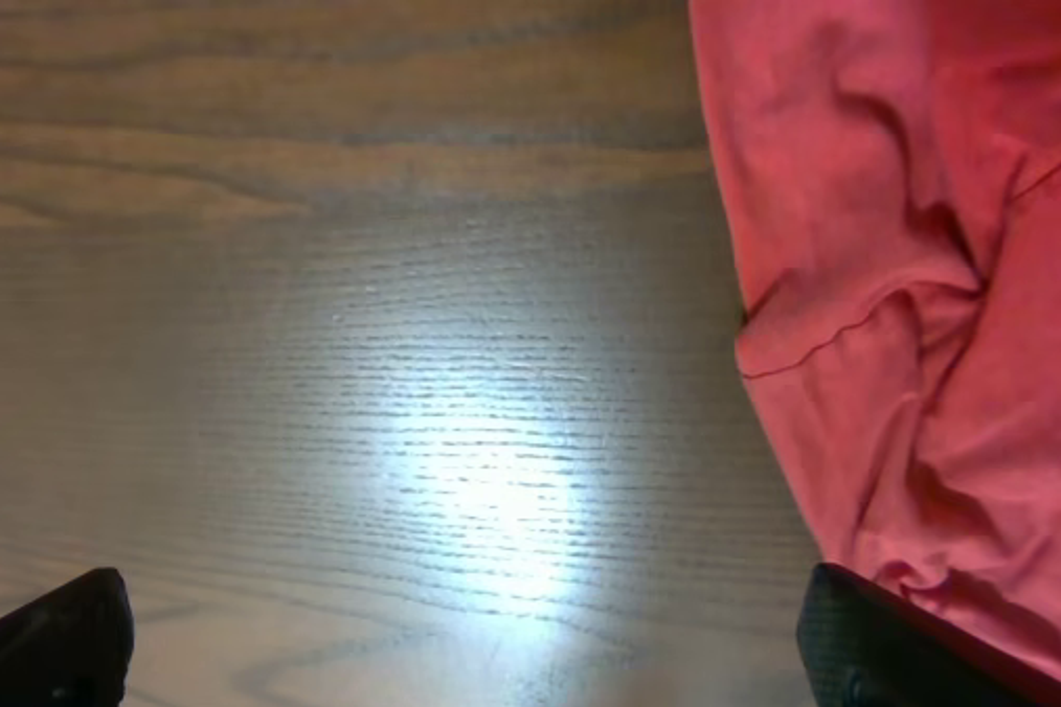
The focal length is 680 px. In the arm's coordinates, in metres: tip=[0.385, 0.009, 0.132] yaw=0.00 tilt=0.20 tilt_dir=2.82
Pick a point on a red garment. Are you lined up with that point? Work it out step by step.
Red garment: at (923, 122)
Going straight down, the gripper lands at: (546, 325)
Offset right in the image ≈ 0.096 m
Offset up in the image ≈ 0.066 m
Image right, in the arm's axes = (cos(yaw), sin(yaw)) = (cos(0.00), sin(0.00)) = (1.000, 0.000)
Image up, in the arm's axes = (-sin(yaw), cos(yaw)) = (0.000, 1.000)
Move = offset right × image right + offset up × image up = 0.096 × (1.000, 0.000) + 0.066 × (0.000, 1.000) = (0.096, 0.066) m
Target = tip + move = (0.385, 0.009) + (0.096, 0.066) = (0.481, 0.075) m
Distance to move = √(0.096² + 0.066²) = 0.116 m
Lined up (within 0.02 m)? 0.116 ≥ 0.02, so no
